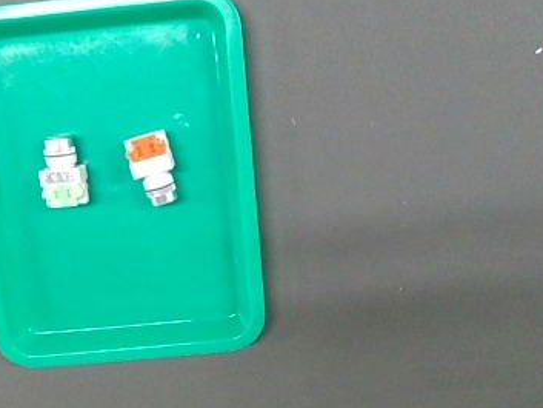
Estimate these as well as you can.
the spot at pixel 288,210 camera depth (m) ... 0.573
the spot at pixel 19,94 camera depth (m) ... 0.529
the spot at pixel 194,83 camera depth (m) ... 0.540
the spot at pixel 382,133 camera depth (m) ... 0.566
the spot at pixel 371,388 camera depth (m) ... 0.618
